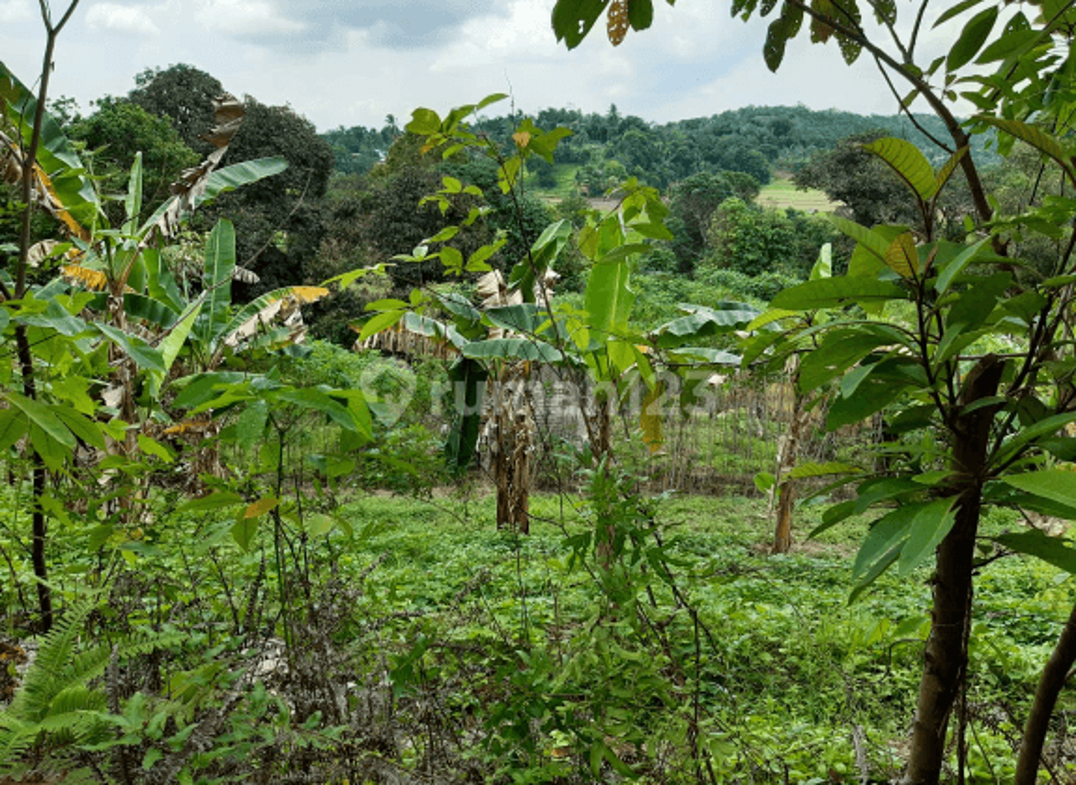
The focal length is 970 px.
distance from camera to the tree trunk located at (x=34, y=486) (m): 3.927
